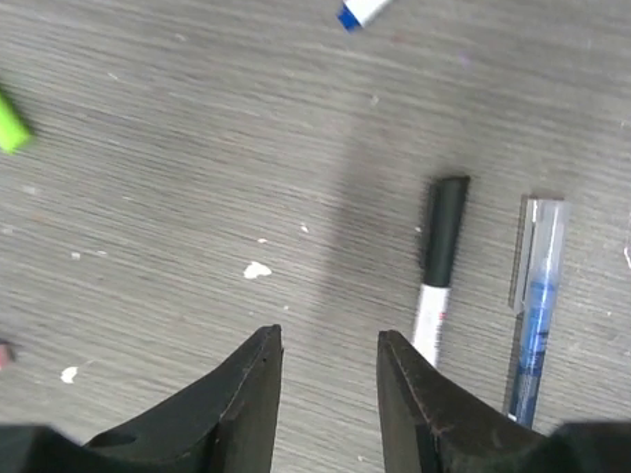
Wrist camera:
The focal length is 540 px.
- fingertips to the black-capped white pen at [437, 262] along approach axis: 5.2 cm
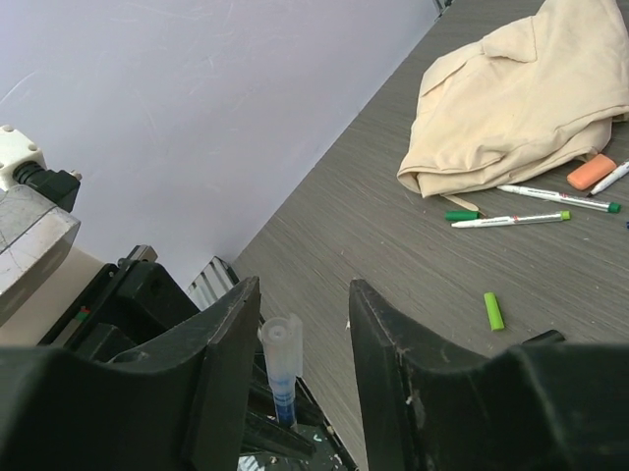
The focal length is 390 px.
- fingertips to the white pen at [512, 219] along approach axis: 22.2 cm
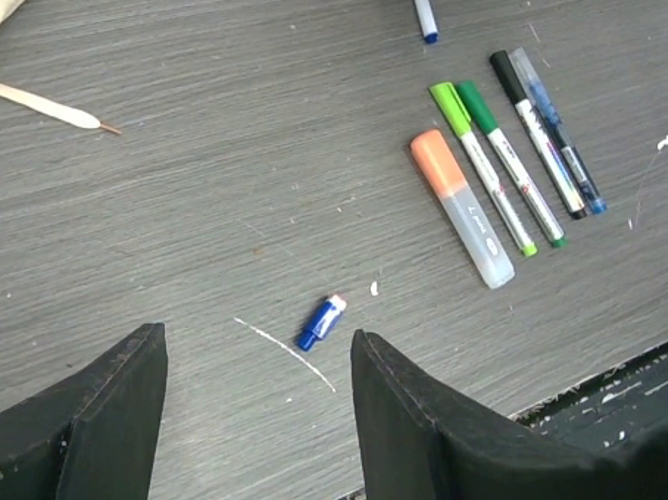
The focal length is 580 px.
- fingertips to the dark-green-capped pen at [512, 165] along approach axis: 24.5 cm
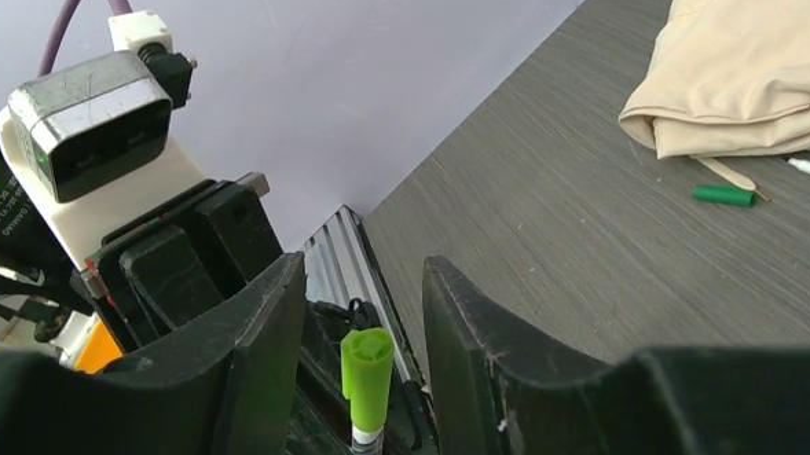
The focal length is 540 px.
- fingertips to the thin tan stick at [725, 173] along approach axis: 20.3 cm
